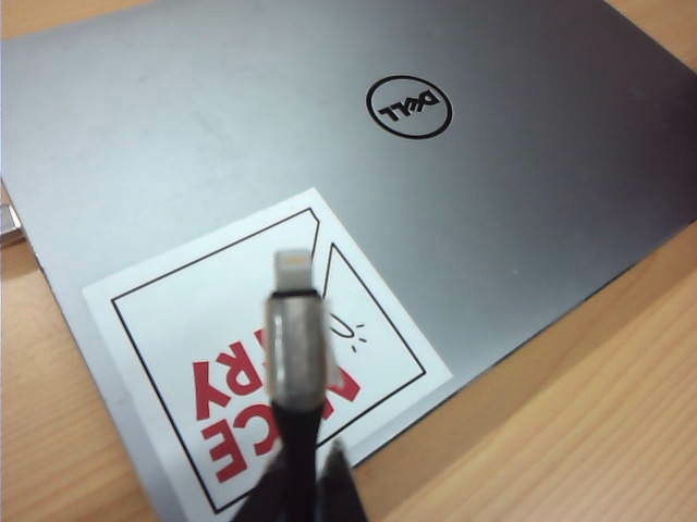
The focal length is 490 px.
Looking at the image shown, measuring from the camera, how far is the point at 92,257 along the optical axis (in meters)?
0.171

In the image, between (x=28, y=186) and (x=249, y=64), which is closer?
(x=28, y=186)

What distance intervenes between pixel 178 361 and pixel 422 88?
0.538 feet

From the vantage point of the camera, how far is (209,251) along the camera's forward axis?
7.00 inches

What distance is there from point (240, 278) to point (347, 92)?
106mm

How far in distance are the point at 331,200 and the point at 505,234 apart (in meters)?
0.071

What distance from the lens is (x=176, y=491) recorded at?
0.457 feet

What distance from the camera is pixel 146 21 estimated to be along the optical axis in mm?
233

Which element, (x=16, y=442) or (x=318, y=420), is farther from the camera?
(x=16, y=442)

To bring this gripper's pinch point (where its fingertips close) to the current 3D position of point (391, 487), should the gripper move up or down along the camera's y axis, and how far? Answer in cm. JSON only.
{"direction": "down", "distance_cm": 3.8}

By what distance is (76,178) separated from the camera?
186 millimetres

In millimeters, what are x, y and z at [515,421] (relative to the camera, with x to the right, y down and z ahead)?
(58, 59, 183)

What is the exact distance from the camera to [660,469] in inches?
7.11

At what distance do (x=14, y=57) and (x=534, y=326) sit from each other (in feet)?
0.790

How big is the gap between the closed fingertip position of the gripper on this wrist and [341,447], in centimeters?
5.9

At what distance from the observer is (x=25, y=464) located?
0.156 m

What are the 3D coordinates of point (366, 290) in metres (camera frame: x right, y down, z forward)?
(0.003, 0.010, 0.178)

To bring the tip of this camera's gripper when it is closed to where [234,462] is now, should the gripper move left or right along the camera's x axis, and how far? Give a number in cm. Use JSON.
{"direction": "left", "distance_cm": 2.7}

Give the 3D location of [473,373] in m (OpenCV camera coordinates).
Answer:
(0.039, 0.038, 0.168)

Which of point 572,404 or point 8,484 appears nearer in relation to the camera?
point 8,484

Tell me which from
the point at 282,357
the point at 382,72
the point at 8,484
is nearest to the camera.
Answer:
the point at 282,357

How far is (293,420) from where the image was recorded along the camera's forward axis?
8.2 centimetres

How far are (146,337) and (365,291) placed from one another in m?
0.074

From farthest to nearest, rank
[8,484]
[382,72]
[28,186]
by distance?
[382,72] → [28,186] → [8,484]

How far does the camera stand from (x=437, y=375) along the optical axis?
16.6cm

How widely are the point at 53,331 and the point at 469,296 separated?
0.494ft

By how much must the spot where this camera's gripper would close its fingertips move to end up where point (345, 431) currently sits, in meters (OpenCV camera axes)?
(0.006, 0.015, 0.058)
